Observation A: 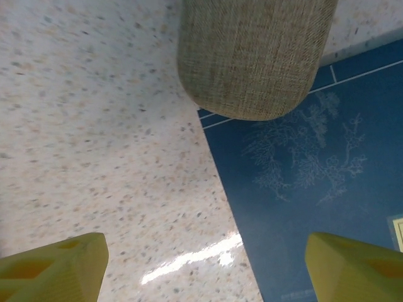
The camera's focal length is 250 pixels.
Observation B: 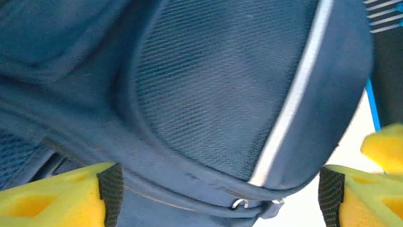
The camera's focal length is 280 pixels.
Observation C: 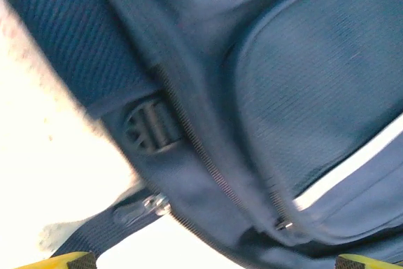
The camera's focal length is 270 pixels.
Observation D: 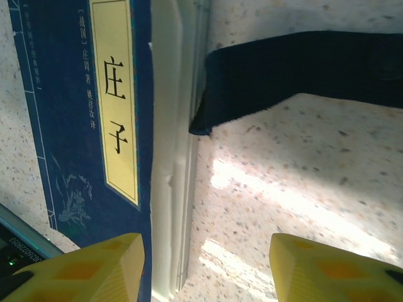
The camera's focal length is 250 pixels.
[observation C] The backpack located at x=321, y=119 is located 4.7 in from the end effector's fingertips.
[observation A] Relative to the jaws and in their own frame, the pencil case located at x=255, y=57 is 0.8 in right, 2.5 in up and 1.5 in forward.
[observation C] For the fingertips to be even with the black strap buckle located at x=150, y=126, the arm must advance 3.4 in.
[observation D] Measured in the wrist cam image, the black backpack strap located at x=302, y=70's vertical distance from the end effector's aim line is 2.3 in up.
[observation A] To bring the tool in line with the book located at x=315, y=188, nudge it right.
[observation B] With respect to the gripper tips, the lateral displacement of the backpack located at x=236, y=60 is 0.4 in right.
